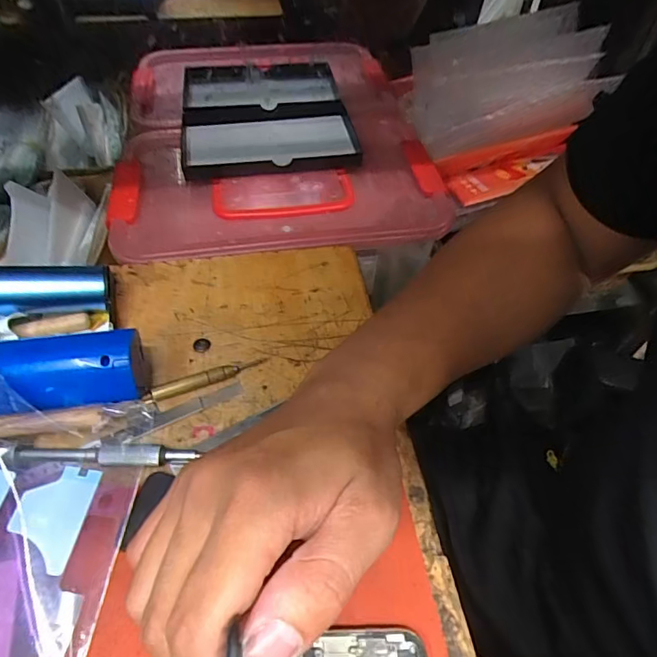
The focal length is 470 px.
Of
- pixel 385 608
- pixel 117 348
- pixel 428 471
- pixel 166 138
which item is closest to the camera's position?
pixel 385 608

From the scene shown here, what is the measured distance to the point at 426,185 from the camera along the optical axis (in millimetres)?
490

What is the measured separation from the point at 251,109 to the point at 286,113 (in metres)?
0.04

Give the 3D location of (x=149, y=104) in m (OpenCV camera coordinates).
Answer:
(-0.196, -0.244, 0.512)

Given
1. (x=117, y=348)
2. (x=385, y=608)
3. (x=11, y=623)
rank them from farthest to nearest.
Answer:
(x=117, y=348)
(x=385, y=608)
(x=11, y=623)

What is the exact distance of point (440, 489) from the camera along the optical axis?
42.1 cm

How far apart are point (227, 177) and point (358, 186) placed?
126mm

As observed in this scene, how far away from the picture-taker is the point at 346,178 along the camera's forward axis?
18.20 inches

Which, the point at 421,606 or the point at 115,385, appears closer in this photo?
the point at 421,606

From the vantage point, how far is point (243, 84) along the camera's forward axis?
0.52 m

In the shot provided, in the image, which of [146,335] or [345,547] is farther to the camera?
[146,335]

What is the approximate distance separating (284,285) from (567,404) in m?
0.31

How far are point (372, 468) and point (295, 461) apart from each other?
0.03 meters

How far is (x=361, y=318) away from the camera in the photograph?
1.059ft

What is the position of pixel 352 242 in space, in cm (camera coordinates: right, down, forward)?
(2.1, -7.5, 41.2)

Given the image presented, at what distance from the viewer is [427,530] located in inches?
9.46

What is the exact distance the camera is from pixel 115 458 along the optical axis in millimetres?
244

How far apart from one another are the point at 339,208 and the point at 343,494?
316mm

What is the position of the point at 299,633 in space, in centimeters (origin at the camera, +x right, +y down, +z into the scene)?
(-0.9, 9.6, 14.8)

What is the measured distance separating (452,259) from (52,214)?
383mm

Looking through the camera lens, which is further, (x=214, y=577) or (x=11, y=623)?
(x=11, y=623)

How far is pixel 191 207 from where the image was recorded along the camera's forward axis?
435mm

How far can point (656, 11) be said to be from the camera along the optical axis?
49.0 cm
